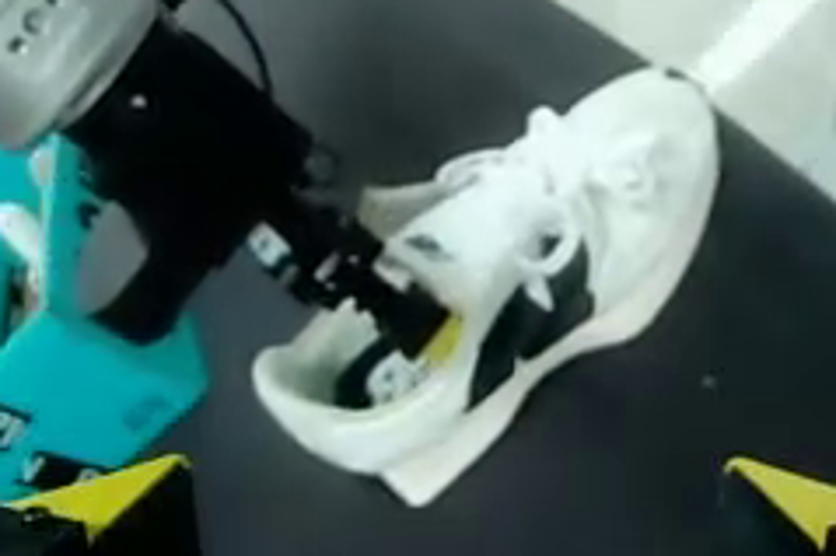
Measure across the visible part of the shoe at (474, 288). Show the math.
Real size ≈ 28.3 cm
Edge pixels: (291, 435), (709, 101)
Size in pixels = √((709 - 291)² + (435 - 101)²) = 535 px
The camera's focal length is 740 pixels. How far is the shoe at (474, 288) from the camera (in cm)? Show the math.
Depth = focal length × real size / size in pixels = 740 × 28.3 / 535 = 39.1 cm
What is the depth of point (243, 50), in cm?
82.4
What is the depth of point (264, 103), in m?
0.264
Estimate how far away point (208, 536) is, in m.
0.465
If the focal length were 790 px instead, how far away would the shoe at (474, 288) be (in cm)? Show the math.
Depth = focal length × real size / size in pixels = 790 × 28.3 / 535 = 41.8 cm
